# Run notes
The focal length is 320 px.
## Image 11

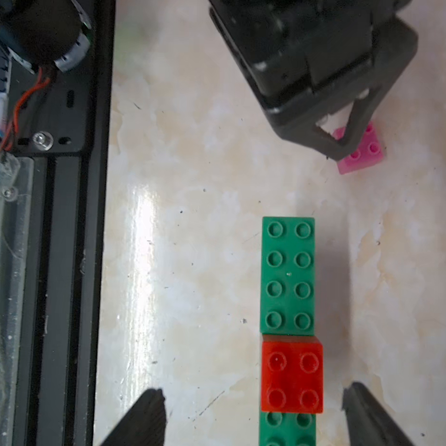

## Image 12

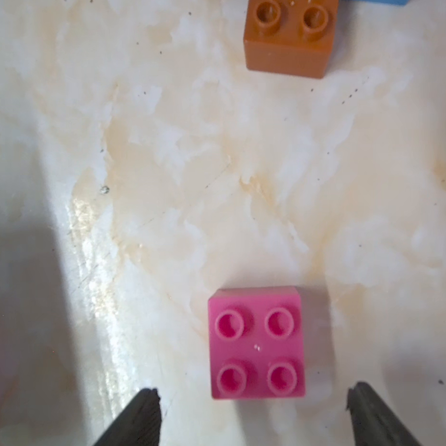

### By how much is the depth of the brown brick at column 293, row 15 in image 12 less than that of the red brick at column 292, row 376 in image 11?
4.5 centimeters

